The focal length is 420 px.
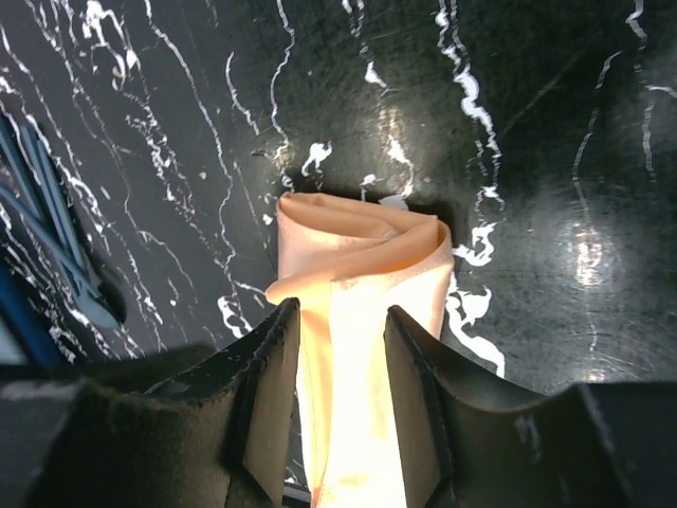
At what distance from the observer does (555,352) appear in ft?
0.66

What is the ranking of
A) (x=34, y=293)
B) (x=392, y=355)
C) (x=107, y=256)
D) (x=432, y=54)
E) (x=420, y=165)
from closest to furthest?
(x=392, y=355), (x=432, y=54), (x=420, y=165), (x=107, y=256), (x=34, y=293)

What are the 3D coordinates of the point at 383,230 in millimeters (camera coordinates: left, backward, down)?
(-19, -190, -13)

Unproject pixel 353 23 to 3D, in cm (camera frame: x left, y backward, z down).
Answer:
(-0.5, -17.1, -9.8)

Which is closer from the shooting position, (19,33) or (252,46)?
(252,46)

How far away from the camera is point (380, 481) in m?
0.28

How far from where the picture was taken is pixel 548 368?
0.678 ft

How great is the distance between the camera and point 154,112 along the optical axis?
0.24 metres

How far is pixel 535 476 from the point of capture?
0.131 ft

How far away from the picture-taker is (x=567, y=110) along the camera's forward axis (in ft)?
0.50

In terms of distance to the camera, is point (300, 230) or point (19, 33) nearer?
point (300, 230)

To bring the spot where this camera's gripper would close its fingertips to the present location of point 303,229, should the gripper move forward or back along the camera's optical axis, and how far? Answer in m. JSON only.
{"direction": "forward", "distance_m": 0.050}

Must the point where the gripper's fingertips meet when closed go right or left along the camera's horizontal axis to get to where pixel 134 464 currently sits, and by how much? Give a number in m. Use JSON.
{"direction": "left", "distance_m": 0.019}

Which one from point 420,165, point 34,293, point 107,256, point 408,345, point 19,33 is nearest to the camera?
point 408,345

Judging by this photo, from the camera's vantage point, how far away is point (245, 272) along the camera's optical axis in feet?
0.89

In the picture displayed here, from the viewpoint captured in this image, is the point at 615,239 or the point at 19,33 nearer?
the point at 615,239

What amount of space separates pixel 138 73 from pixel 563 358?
275mm

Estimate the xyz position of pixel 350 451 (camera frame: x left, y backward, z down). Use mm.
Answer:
(-5, -278, 130)

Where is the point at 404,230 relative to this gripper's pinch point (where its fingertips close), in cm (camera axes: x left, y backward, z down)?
(-3.0, -4.1, -3.2)

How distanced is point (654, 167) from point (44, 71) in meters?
0.34

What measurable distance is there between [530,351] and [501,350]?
0.01 metres

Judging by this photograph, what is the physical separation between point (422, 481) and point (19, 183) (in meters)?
0.41

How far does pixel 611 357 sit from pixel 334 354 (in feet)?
0.45

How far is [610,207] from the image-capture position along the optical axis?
0.16 metres

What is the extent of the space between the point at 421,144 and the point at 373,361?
12.1 centimetres

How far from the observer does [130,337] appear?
385 mm

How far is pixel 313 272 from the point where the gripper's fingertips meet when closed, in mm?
49
